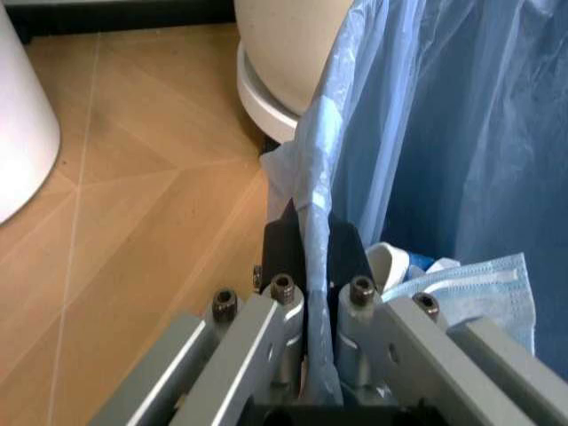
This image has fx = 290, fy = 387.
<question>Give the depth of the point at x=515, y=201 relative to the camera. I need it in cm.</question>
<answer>Approx. 19.5 cm</answer>
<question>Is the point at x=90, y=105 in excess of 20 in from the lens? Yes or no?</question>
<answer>Yes</answer>
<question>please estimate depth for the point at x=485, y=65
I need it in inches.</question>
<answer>Approx. 6.9 in</answer>
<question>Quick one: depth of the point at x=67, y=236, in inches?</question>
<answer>Approx. 20.8 in</answer>
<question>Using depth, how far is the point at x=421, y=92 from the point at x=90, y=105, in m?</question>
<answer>Approx. 0.753 m</answer>
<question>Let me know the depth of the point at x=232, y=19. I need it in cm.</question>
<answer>Approx. 90.9 cm</answer>
